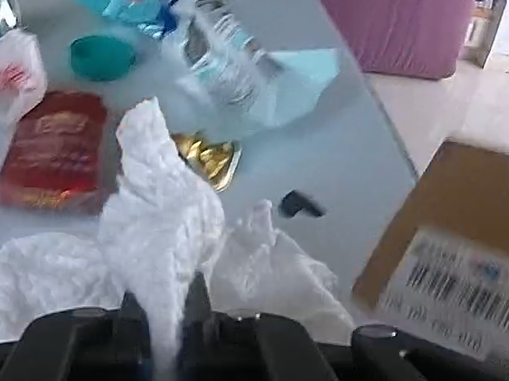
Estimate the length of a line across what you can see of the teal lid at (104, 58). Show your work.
Real size ≈ 5.5 cm
Edges: (68, 58), (139, 58)
Size in pixels = 139 - 68 = 71 px
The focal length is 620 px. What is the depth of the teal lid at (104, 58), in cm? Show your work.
Distance = focal length · real size / size in pixels = 620 · 5.5 / 71 = 48.0 cm
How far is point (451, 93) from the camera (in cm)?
213.2
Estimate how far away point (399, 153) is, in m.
0.412
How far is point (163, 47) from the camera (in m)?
0.483
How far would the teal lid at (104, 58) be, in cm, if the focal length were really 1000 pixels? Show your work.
Distance = focal length · real size / size in pixels = 1000 · 5.5 / 71 = 77.5 cm
